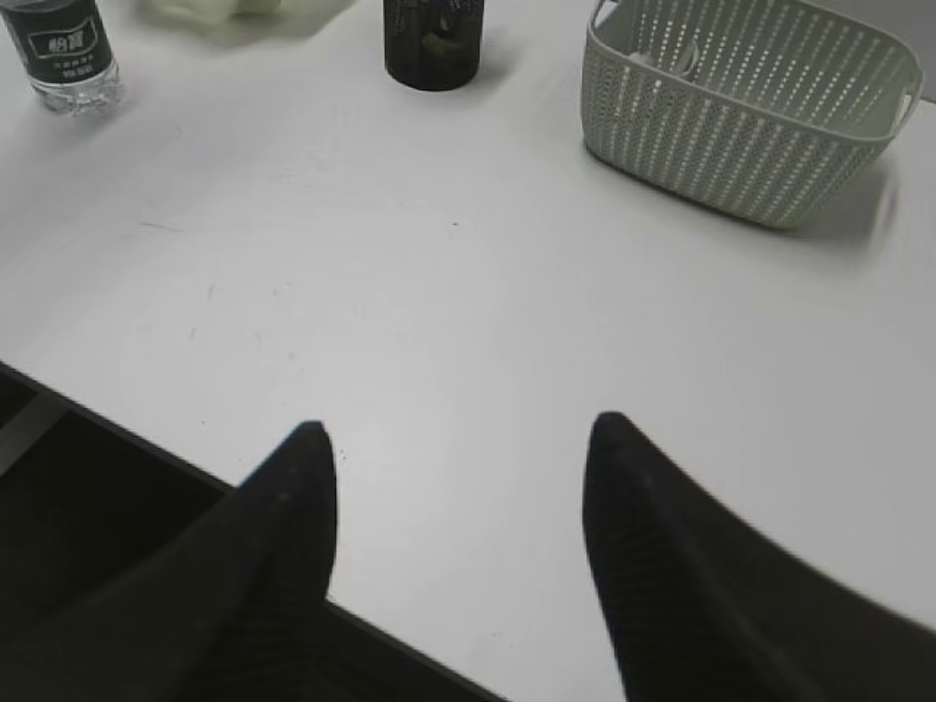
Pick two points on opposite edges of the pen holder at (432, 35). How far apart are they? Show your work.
True span ≈ 7.5 cm
Edge pixels: (383, 46), (480, 46)
Span in the image = 480 - 383 = 97 px
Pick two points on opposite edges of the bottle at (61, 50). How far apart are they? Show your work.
True span ≈ 5.7 cm
Edge pixels: (22, 64), (106, 36)
Span in the image = sqrt((106 - 22)^2 + (64 - 36)^2) = 89 px
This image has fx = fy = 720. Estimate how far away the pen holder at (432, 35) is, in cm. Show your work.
Depth = focal length * true span / span in the image = 720 * 7.5 / 97 = 55.7 cm
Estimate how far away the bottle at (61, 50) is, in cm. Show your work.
Depth = focal length * true span / span in the image = 720 * 5.7 / 89 = 46.1 cm
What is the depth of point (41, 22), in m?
0.456
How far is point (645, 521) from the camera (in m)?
0.091
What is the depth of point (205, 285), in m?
0.430
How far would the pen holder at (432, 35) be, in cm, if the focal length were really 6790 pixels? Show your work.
Depth = focal length * true span / span in the image = 6790 * 7.5 / 97 = 525.0 cm
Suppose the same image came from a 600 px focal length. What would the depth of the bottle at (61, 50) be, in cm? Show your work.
Depth = focal length * true span / span in the image = 600 * 5.7 / 89 = 38.4 cm
